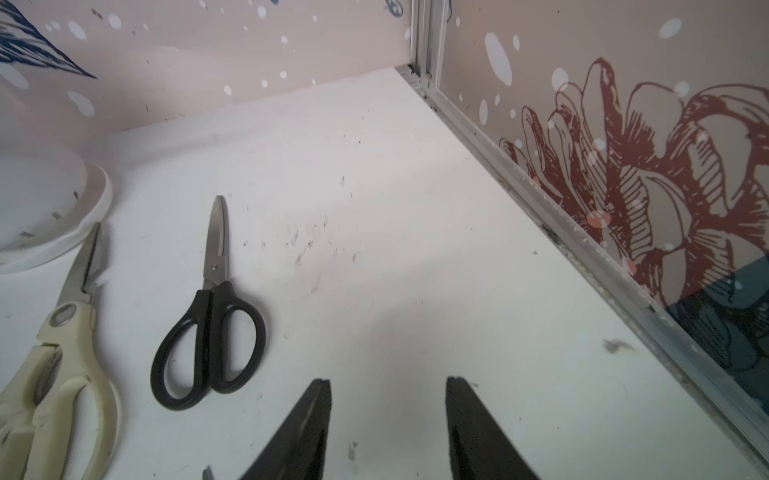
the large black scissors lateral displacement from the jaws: 0.116 metres left
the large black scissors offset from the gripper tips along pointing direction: 0.086 metres
